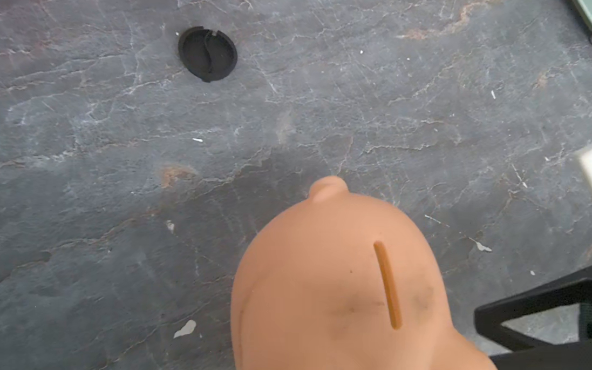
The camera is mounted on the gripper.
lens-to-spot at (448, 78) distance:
13 in
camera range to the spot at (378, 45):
12 in
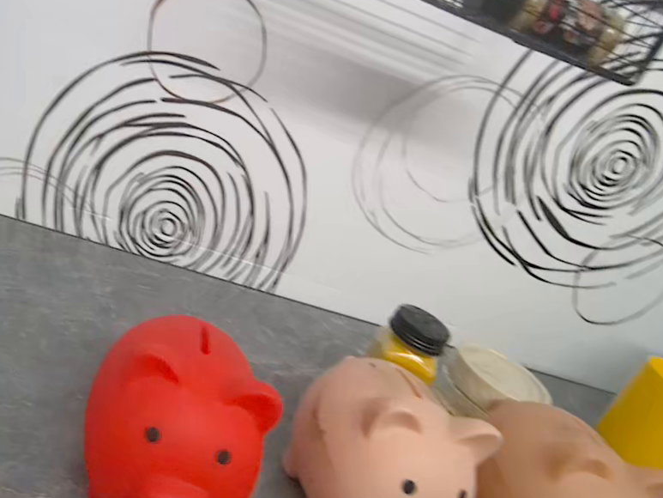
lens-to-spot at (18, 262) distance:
18 in
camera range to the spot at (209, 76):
22 in
